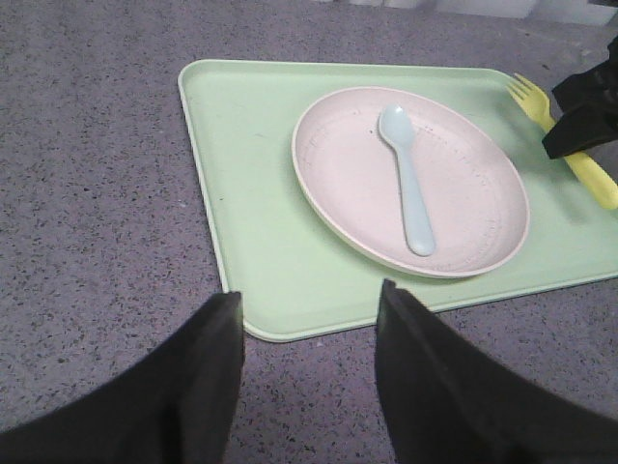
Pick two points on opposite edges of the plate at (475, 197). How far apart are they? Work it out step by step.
True size ≈ 19.5 cm
Edge pixels: (295, 126), (523, 240)
Size in the image = √((523 - 295)² + (240 - 126)²) = 255 px
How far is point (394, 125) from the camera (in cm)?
43.6
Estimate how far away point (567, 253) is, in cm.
40.4
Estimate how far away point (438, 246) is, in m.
0.365
